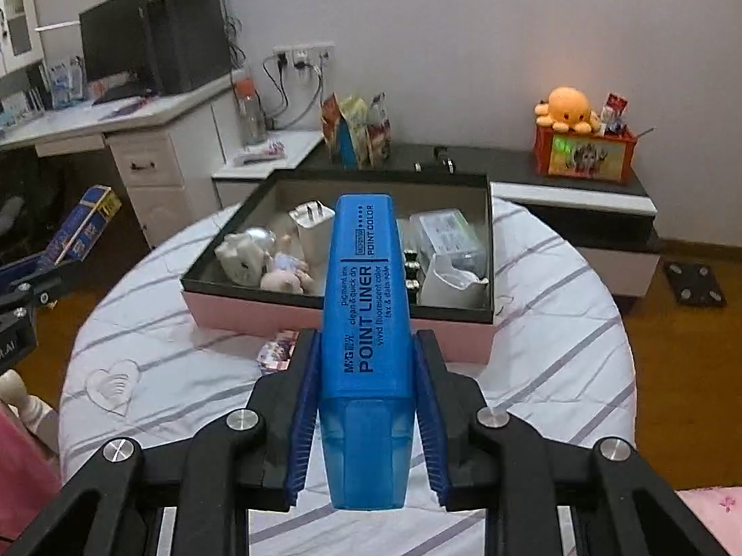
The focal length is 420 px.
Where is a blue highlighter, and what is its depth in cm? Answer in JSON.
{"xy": [365, 343], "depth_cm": 10.5}
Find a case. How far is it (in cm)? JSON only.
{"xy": [87, 229], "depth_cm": 20.0}
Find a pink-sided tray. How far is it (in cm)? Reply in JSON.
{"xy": [251, 316], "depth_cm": 35.3}
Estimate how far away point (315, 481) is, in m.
0.247
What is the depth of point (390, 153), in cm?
144.7
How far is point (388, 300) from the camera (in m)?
0.115
